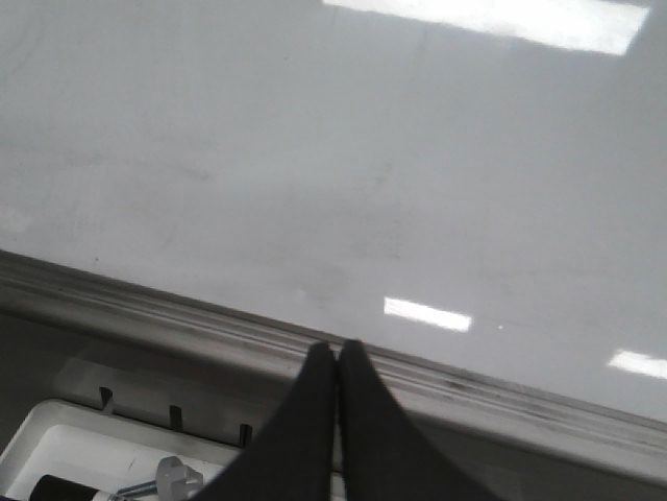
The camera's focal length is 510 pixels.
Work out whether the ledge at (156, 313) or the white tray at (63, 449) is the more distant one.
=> Farther: the white tray
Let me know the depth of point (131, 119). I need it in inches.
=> 7.3 inches.
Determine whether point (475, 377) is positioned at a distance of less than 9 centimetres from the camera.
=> no
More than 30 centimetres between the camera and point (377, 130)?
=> no
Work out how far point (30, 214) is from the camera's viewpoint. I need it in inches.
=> Depth: 7.3 inches.
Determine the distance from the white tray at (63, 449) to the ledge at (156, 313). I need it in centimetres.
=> It comes to 17.1 centimetres.
